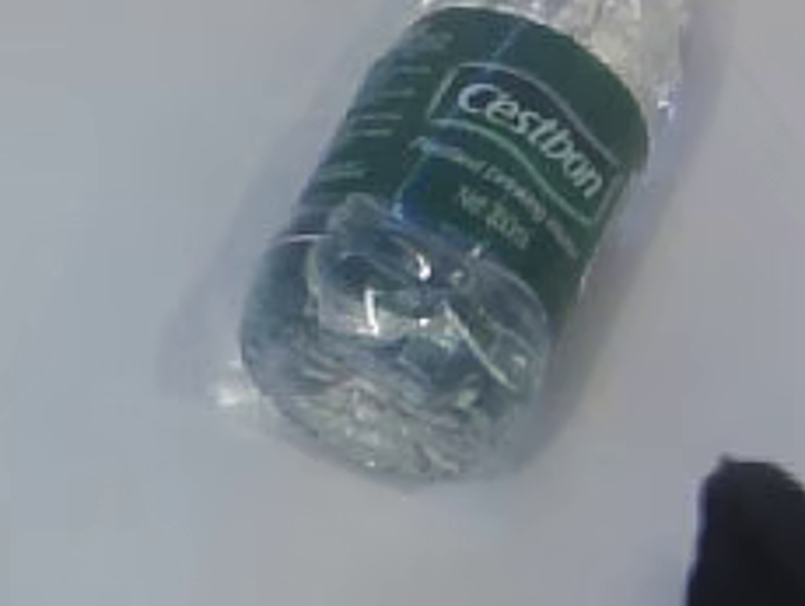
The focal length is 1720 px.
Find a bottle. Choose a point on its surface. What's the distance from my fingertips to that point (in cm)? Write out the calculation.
Where the fingertips would meet: pixel (327, 588), depth: about 12.0 cm
Bottle: pixel (418, 281), depth: about 32.6 cm
Forward = object depth - fingertip depth = 32.6 - 12.0 = 20.6 cm
Right of the fingertips: about 2.1 cm
Down from the fingertips: about -0.4 cm
Total distance = sqrt(forward^2 + right^2 + down^2) = sqrt(20.6^2 + 2.1^2 + (-0.4)^2) = 20.7 cm
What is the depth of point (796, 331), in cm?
37.8
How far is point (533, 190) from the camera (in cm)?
34.1
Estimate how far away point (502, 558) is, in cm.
35.1
